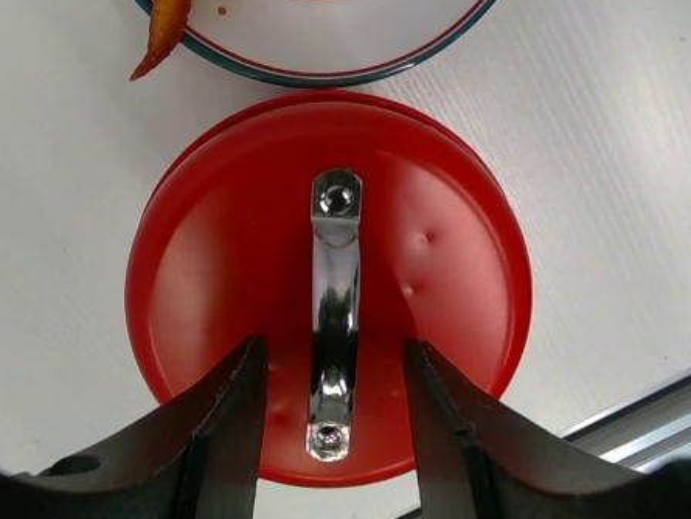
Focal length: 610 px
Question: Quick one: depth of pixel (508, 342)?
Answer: 162 mm

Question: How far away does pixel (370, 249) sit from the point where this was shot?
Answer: 149 mm

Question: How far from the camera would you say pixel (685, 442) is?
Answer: 359 mm

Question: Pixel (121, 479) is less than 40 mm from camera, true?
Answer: no

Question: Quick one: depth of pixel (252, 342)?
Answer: 137 mm

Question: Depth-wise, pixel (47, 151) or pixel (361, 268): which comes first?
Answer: pixel (361, 268)

